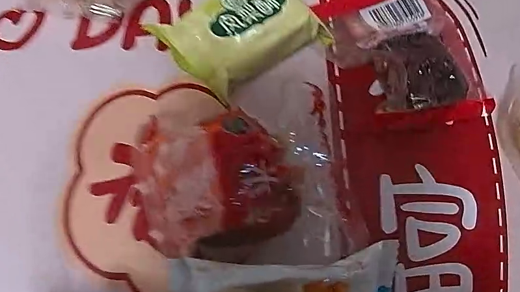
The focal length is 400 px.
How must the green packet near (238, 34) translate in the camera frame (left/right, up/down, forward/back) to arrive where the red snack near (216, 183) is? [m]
left 0.007 / down 0.062 / back 0.031
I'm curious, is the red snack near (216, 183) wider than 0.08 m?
No
